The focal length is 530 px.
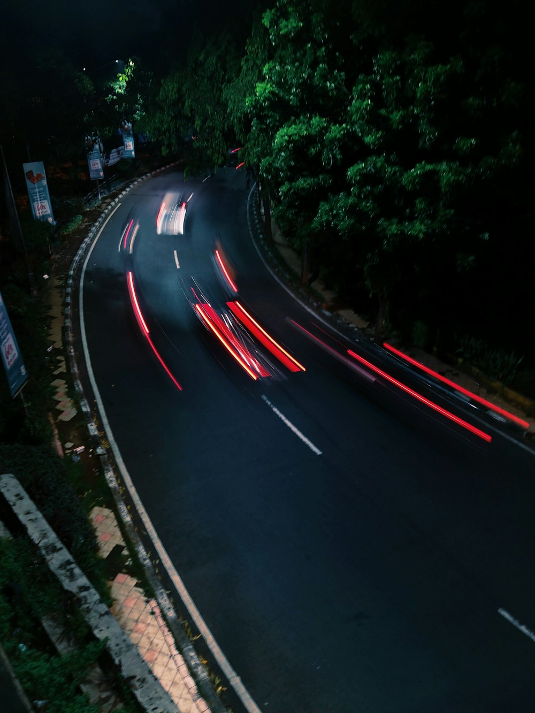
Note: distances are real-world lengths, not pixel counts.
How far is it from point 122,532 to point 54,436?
3.79 metres

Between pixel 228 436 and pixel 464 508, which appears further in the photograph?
pixel 228 436

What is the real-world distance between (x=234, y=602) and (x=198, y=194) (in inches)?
1201

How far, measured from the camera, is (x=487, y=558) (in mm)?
9977

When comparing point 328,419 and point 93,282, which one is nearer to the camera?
point 328,419

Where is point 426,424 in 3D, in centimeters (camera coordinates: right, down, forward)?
(413, 176, 1375)

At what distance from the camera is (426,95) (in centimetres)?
1230

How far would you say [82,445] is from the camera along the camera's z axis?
12805 millimetres

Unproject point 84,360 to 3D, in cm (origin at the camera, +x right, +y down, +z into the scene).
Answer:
(-572, 12, 1653)

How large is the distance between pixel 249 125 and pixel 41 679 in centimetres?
1886

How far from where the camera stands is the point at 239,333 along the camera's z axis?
18281 mm

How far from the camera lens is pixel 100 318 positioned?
19203mm

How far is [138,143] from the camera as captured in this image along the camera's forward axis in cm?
4744

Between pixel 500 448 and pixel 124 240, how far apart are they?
20.6 m

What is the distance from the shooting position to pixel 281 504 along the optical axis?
36.6ft

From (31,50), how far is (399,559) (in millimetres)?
33856

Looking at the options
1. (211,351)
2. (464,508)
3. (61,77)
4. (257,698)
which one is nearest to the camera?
(257,698)

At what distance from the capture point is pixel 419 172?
12.9 m

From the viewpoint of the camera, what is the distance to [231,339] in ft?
58.7

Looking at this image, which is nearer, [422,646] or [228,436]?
[422,646]

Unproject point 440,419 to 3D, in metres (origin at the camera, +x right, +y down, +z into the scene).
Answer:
(4.57, 1.65, 14.00)

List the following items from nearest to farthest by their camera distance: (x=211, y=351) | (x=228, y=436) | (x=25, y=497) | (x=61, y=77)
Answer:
(x=25, y=497), (x=228, y=436), (x=211, y=351), (x=61, y=77)

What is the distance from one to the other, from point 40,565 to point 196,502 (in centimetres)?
369
